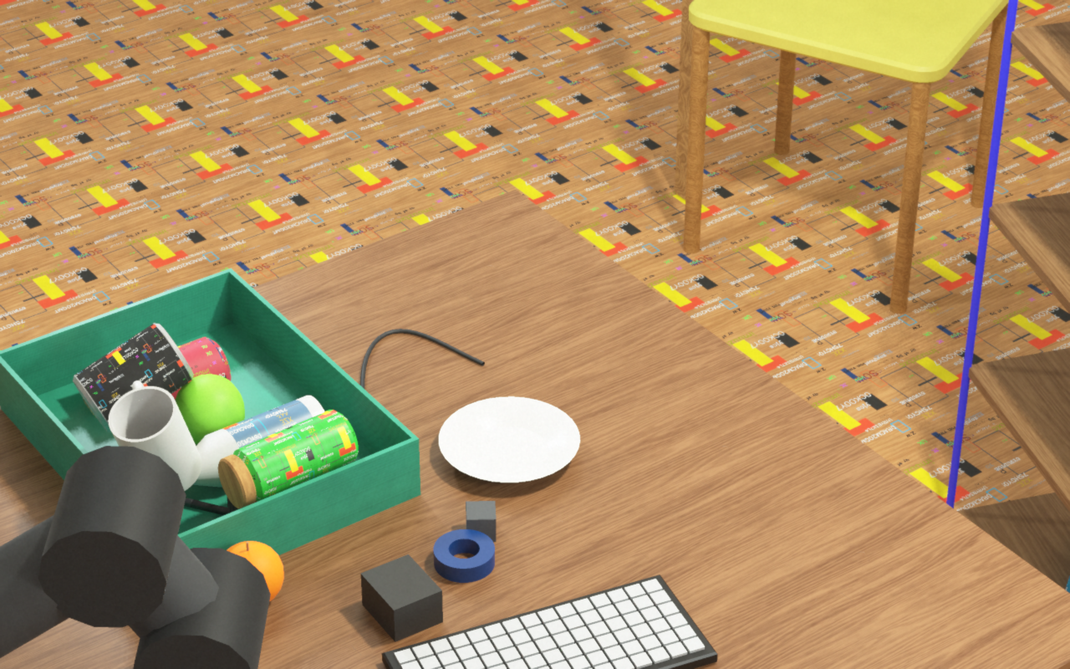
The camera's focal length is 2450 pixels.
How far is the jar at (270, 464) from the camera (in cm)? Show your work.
True size ≈ 14.6 cm
Edge pixels: (222, 485), (353, 431)
Apparent size = sqrt((353 - 222)^2 + (485 - 431)^2) = 142 px
Depth = focal length * true size / apparent size = 2450 * 14.6 / 142 = 251.9 cm
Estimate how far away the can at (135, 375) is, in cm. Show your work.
True size ≈ 11.1 cm
Edge pixels: (89, 406), (177, 348)
Apparent size = sqrt((177 - 89)^2 + (406 - 348)^2) = 105 px
Depth = focal length * true size / apparent size = 2450 * 11.1 / 105 = 259.0 cm
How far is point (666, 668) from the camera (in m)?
2.369
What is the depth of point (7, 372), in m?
2.671
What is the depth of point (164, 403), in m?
2.530
